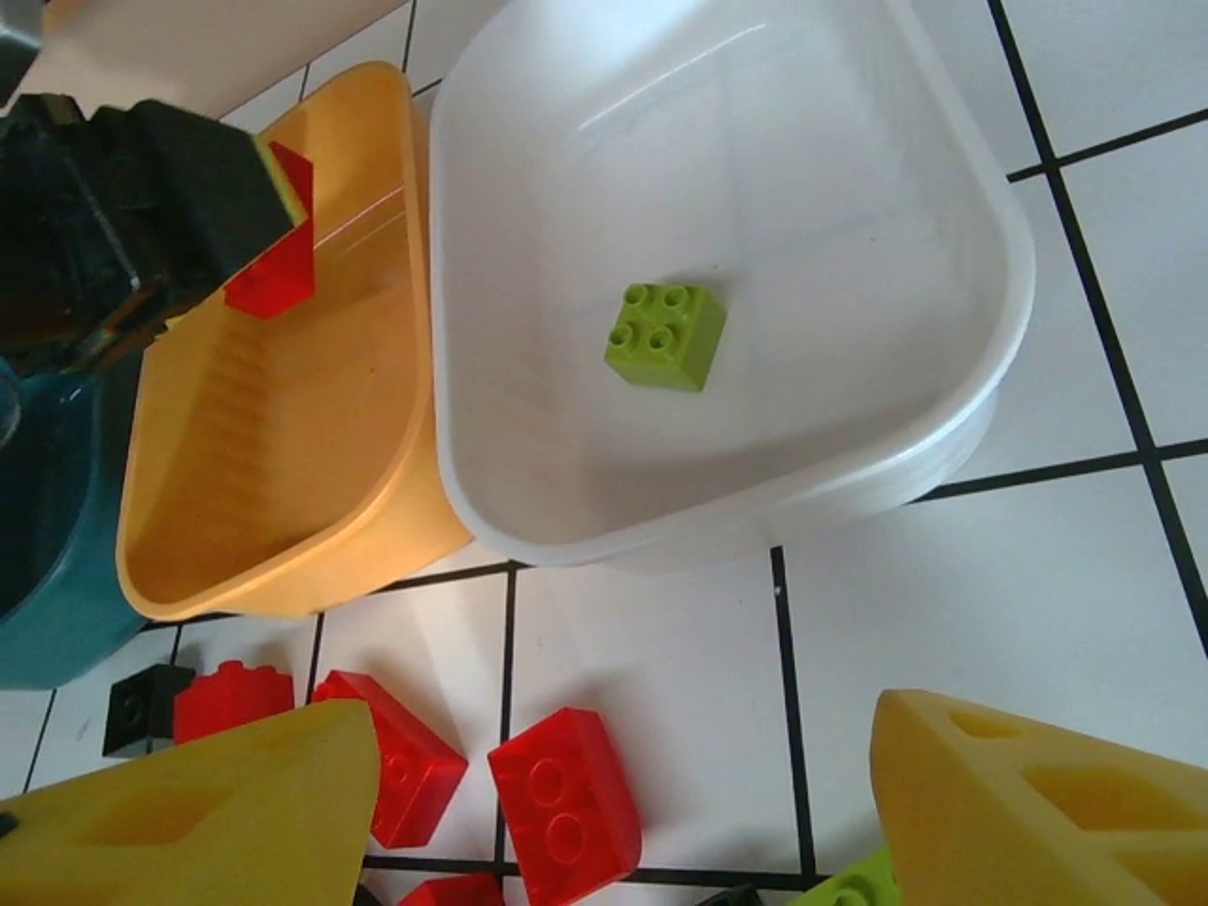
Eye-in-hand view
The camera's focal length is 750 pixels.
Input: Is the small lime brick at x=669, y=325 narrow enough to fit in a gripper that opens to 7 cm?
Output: yes
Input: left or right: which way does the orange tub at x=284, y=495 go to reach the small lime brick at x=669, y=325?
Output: right
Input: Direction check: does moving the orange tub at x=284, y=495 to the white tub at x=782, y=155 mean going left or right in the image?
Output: right
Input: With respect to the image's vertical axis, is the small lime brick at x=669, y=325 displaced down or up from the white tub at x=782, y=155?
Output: down
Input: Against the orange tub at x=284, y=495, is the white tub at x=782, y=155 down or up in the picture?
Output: up
